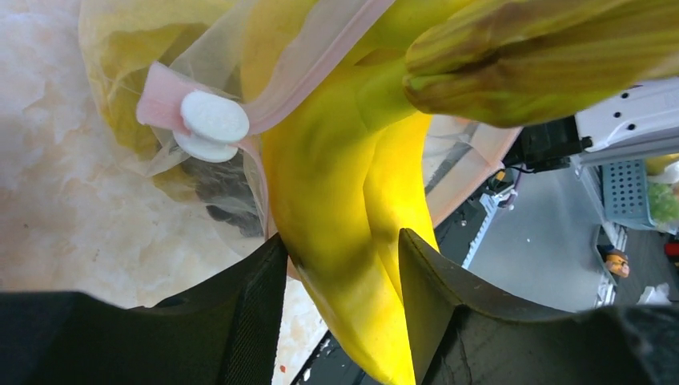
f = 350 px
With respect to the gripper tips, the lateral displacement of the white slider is 4 centimeters to the left.
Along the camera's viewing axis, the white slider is 10 centimeters out.
